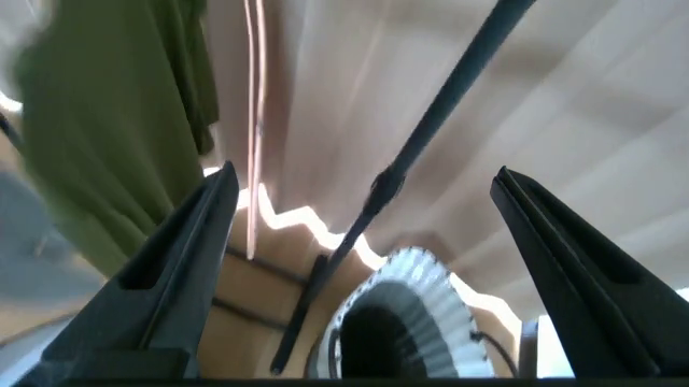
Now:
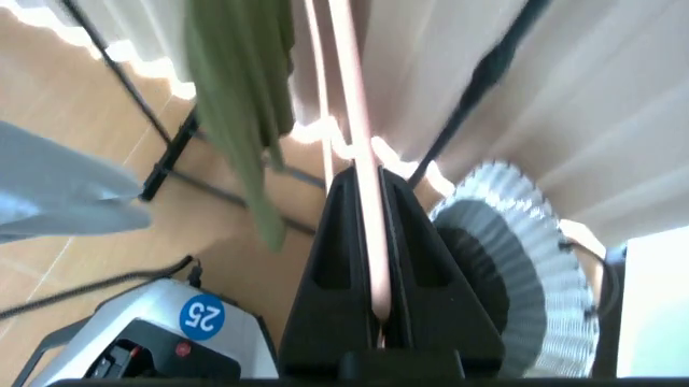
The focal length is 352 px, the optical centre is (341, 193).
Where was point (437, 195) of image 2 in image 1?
[366, 268]
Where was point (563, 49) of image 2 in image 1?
[474, 152]
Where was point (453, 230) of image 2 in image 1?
[381, 309]
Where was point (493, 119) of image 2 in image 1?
[418, 202]
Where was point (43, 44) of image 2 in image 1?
out of view
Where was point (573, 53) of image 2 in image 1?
[482, 155]
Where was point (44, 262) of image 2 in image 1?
out of view
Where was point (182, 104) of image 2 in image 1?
hidden
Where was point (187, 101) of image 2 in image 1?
hidden
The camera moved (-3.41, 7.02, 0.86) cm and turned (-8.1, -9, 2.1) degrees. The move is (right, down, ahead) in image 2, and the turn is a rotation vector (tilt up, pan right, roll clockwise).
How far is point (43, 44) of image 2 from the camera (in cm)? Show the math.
Match in image 1: out of view, so can't triangulate
Depth by eye: about 111.9 cm
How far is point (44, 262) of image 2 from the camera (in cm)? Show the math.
Match in image 1: out of view, so can't triangulate
Depth by eye: about 96.0 cm
